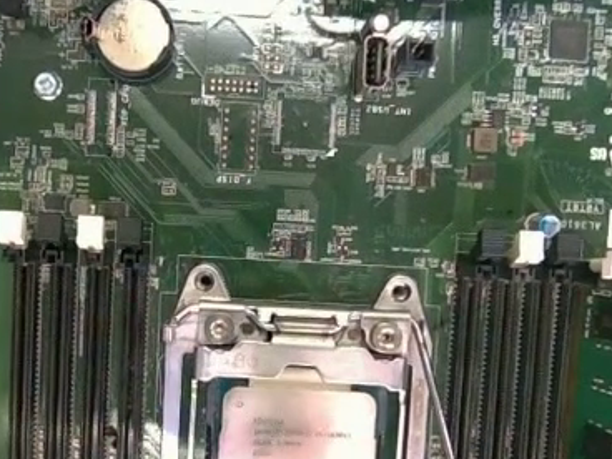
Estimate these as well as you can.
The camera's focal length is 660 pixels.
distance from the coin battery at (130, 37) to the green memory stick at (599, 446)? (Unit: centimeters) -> 16.6
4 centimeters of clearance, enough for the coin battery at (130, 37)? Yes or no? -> Yes
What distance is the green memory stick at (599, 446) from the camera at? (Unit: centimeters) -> 17.3
